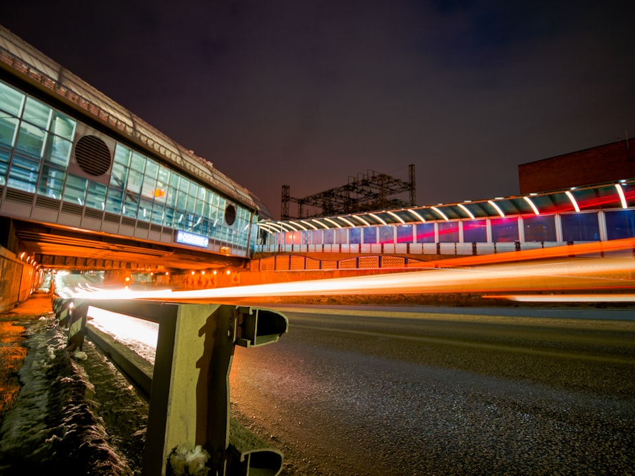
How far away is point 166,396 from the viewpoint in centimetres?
154

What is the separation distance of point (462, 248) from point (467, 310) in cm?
1495

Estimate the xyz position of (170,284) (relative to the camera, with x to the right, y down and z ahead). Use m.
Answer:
(-23.22, 7.42, 47.44)

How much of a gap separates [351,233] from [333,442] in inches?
1314

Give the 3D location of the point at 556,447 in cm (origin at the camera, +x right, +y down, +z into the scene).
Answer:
(162, 142, 196)

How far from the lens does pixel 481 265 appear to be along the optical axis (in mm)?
24552

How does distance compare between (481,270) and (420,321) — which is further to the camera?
(481,270)

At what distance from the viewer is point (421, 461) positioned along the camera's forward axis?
1869 millimetres

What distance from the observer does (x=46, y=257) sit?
96.7ft

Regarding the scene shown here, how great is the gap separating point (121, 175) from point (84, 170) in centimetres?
328

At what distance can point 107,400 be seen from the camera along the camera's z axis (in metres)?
2.84

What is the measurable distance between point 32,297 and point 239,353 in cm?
3251

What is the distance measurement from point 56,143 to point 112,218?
239 inches

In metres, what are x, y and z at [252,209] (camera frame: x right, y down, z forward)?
(-9.87, -4.37, 45.72)

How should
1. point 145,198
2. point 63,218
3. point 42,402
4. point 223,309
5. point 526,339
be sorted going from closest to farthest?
point 223,309, point 42,402, point 526,339, point 63,218, point 145,198

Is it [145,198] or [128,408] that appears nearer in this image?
[128,408]

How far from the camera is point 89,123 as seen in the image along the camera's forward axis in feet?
73.5

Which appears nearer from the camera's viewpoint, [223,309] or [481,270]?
[223,309]

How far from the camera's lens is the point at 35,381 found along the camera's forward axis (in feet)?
10.9

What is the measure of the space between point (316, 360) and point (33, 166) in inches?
914

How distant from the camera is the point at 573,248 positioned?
2219cm

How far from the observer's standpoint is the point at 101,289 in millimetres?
57394

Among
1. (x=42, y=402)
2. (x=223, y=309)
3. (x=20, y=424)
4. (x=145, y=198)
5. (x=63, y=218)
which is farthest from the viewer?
(x=145, y=198)
